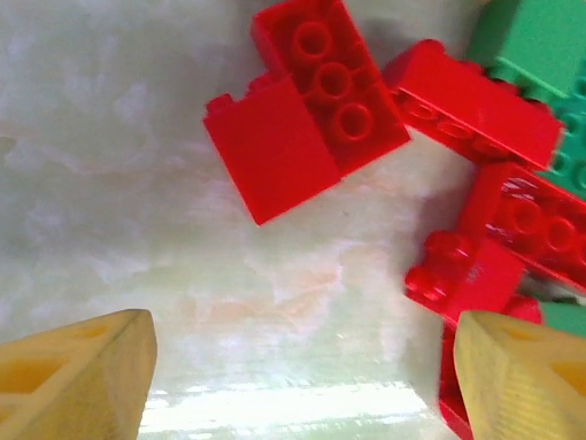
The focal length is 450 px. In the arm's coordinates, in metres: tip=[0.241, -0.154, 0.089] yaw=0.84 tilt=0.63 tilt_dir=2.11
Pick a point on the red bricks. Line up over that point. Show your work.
Red bricks: at (322, 108)
Going straight down, the gripper lands at: (261, 260)
Error right in the image ≈ 0.018 m
Error up in the image ≈ 0.055 m
Image right, in the arm's axes = (cos(yaw), sin(yaw)) = (cos(0.84), sin(0.84)) = (0.667, 0.745)
Image up, in the arm's axes = (-sin(yaw), cos(yaw)) = (-0.745, 0.667)
Move = error right * image right + error up * image up = 0.018 * (0.667, 0.745) + 0.055 * (-0.745, 0.667) = (-0.029, 0.050) m
Target = tip + move = (0.241, -0.154) + (-0.029, 0.050) = (0.212, -0.104) m
Distance to move = sqrt((-0.029)^2 + 0.050^2) = 0.058 m
Lined up before moving (within 0.02 m)? 0.058 >= 0.02, so no
